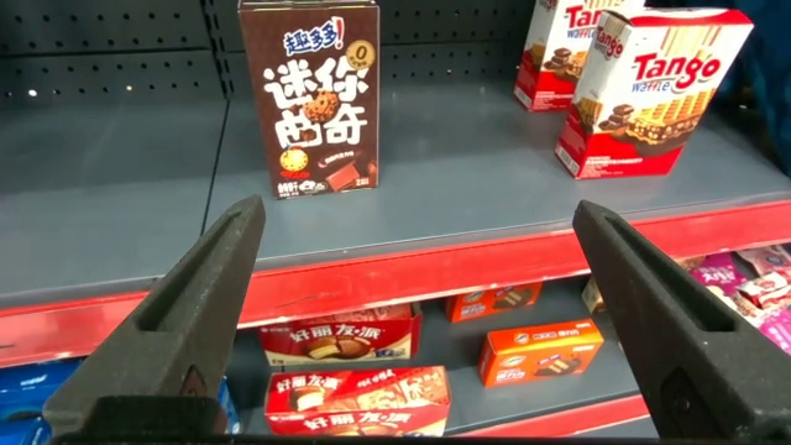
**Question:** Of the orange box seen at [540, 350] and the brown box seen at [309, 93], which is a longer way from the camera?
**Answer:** orange box

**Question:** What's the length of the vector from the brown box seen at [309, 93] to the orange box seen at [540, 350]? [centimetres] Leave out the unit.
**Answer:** 42.6

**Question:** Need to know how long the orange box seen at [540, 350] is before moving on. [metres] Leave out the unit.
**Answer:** 0.156

